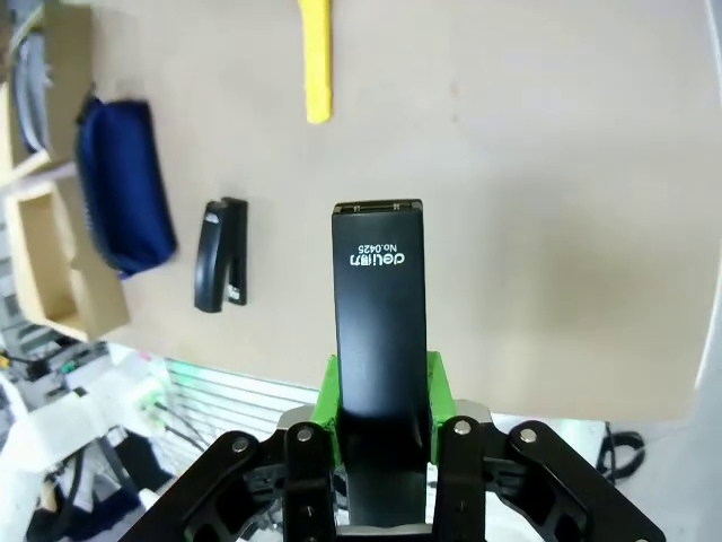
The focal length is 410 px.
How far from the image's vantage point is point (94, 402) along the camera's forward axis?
69.7cm

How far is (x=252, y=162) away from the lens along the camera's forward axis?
15.29 inches

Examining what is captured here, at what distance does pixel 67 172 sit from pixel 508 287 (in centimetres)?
60.8

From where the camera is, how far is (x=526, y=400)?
1.121ft

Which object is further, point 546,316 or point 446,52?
point 546,316

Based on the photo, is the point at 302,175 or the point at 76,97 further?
the point at 76,97

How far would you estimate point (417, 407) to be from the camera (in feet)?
0.419

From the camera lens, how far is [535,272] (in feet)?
1.007

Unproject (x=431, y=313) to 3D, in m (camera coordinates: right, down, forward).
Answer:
(0.062, 0.030, 0.357)

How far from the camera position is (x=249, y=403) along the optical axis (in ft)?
2.371

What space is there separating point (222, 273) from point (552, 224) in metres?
0.309

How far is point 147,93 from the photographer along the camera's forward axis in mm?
423

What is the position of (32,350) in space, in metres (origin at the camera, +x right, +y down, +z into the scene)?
(-2.049, 0.446, 1.955)

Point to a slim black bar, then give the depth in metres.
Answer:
[380,316], 0.128 metres

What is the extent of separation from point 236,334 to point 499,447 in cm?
41.3

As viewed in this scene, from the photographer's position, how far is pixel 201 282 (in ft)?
1.306

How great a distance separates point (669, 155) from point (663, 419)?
23.0 centimetres

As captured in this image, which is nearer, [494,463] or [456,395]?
[494,463]
